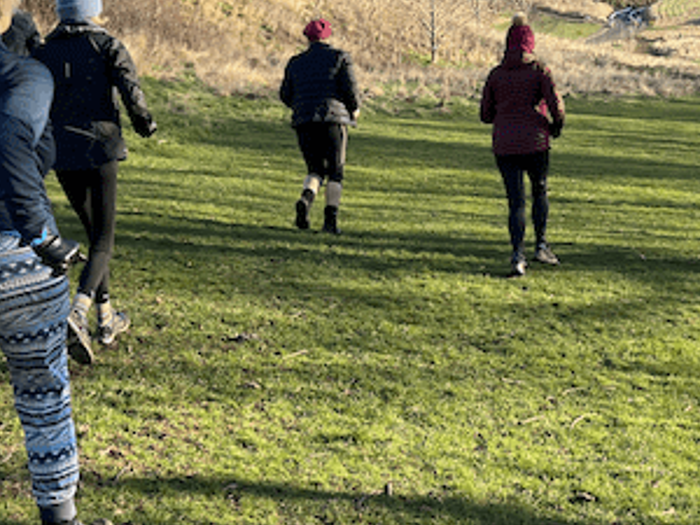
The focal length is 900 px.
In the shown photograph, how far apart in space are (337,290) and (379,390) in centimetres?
225

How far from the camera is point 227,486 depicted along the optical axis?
4.29 metres

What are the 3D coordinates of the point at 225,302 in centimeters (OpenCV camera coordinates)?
(-99, 30, 723)

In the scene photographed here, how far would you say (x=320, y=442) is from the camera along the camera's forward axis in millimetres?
4861

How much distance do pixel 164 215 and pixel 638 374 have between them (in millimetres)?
5822

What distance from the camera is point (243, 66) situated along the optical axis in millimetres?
28059

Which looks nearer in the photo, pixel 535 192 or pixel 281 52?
pixel 535 192

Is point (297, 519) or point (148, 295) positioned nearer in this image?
point (297, 519)

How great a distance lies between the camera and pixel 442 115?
23.7 metres

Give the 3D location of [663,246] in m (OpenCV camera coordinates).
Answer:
(3.61, -0.20, 10.33)

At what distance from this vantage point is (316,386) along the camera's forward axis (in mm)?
5653

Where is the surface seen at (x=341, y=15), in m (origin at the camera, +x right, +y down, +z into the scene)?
(-0.38, -11.89, 42.39)

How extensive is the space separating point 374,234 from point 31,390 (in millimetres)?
7040

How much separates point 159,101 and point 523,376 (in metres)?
14.4

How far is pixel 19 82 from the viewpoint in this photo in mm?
2893

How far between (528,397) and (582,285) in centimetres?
299

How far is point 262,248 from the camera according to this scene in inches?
357

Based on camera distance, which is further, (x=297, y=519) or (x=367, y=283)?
(x=367, y=283)

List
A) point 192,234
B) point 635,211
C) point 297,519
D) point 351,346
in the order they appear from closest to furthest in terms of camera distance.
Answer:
1. point 297,519
2. point 351,346
3. point 192,234
4. point 635,211

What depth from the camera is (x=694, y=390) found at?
5.96m

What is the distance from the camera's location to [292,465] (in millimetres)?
4546

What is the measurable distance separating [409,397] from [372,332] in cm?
125

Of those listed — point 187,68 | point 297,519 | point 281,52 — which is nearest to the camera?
point 297,519
